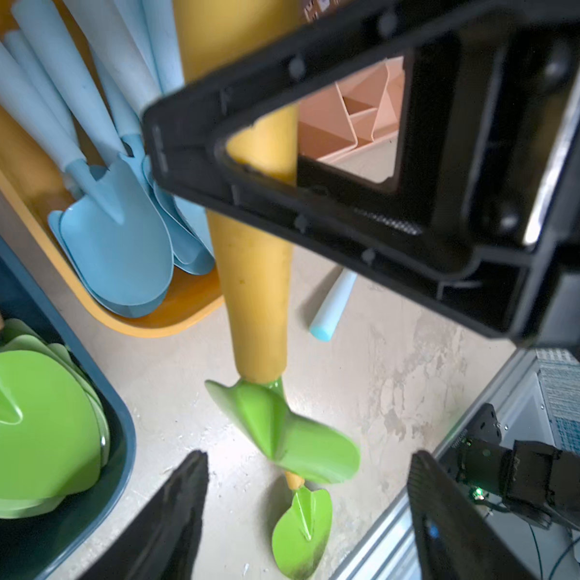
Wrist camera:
If only the right half of the picture were kept, would the handle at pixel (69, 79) be cropped out? yes
Scanning the gripper left-to-right across the camera view, does it line up with the handle after or before crossing where it is now? before
